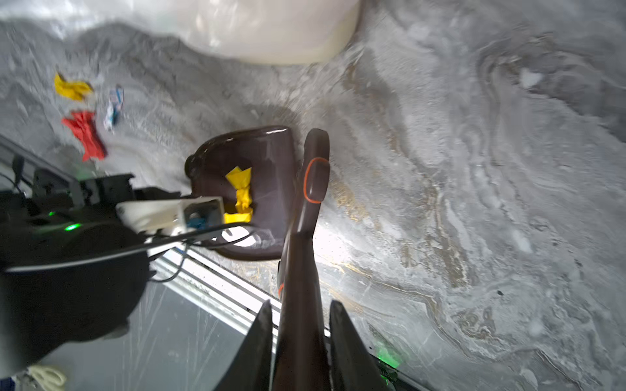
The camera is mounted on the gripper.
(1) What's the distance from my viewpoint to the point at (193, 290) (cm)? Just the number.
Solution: 39.2
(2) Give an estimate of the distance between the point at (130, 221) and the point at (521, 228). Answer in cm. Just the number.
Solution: 43.4
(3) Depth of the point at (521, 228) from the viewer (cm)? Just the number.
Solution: 26.8
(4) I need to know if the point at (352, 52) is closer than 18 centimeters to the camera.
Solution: No.
